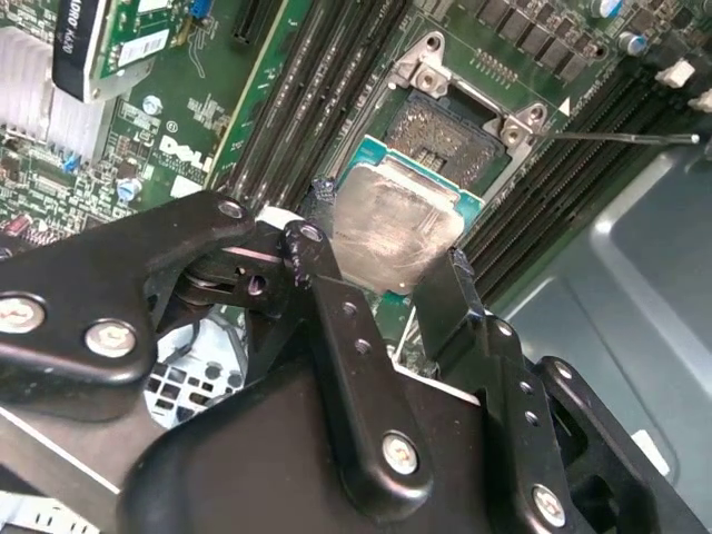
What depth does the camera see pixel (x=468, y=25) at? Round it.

17 cm

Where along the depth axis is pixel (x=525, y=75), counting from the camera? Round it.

18 cm

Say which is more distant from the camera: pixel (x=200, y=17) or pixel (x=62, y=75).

Pixel (x=200, y=17)

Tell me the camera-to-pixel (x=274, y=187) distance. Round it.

21 cm

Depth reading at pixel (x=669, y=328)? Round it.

17 cm

